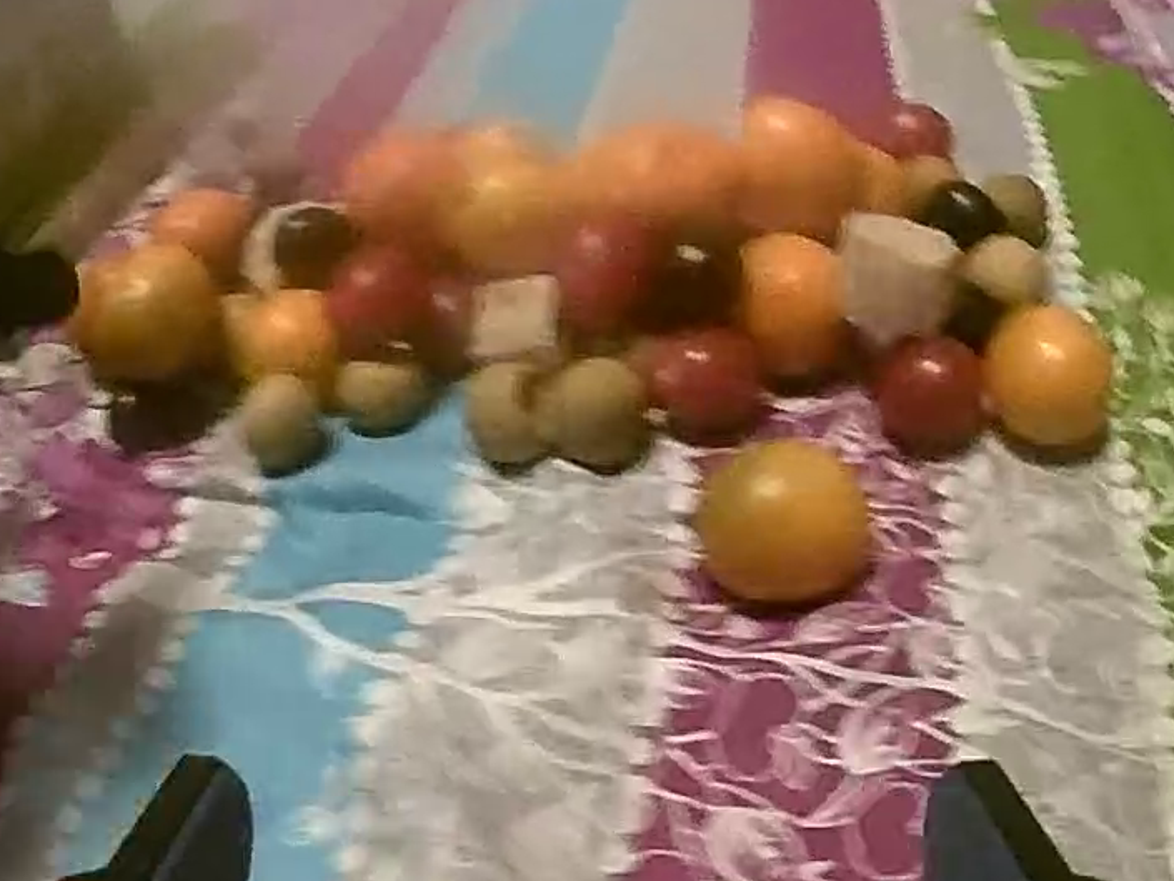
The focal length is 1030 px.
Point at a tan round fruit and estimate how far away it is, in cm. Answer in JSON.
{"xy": [786, 535], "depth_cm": 20.9}
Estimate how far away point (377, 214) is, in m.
0.277
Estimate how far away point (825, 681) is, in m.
0.205
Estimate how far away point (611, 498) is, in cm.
24.9
